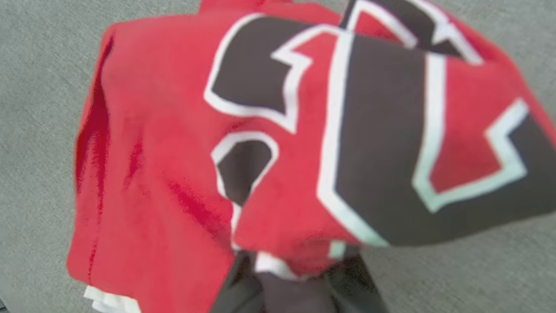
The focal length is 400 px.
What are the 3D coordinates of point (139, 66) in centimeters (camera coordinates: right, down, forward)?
(-4.0, -2.6, 12.1)

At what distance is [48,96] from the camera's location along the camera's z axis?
0.925 feet

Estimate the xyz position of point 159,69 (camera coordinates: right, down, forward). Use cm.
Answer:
(-3.2, -2.3, 11.3)

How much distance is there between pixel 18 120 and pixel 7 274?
4.21 inches

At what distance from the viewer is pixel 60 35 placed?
11.51 inches

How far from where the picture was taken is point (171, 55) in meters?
0.109

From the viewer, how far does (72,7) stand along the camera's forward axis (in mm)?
296

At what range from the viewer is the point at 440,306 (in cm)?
15.8

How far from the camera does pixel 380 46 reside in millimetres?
76

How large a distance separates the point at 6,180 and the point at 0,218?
26mm

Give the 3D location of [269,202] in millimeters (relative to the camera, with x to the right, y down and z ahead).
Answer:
(-2, 9, 77)

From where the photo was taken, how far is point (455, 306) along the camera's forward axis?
6.15 inches

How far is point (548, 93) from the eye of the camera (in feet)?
0.556

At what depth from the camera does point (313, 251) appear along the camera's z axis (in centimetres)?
7.2
